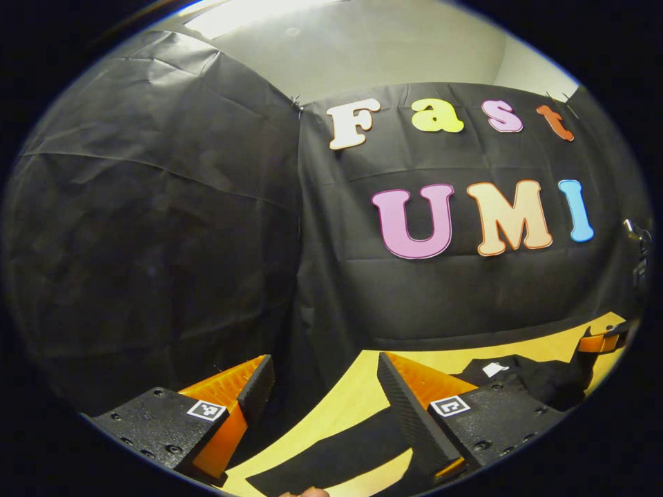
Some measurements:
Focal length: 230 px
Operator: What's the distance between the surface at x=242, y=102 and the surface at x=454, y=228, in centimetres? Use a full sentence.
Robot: The vector from the surface at x=242, y=102 to the surface at x=454, y=228 has a length of 94.6 centimetres.
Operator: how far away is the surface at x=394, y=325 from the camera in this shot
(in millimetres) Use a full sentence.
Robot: Measured from the camera, the surface at x=394, y=325 is 802 millimetres away.
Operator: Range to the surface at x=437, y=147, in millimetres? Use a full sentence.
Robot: From where the picture was taken, the surface at x=437, y=147 is about 736 millimetres away.
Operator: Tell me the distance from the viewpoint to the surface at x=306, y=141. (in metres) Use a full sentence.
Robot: From the lens, the surface at x=306, y=141 is about 1.031 metres away.
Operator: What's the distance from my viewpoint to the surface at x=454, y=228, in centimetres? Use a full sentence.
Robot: The camera sees the surface at x=454, y=228 at a depth of 71.2 centimetres.
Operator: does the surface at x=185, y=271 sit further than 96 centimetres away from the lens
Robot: No.
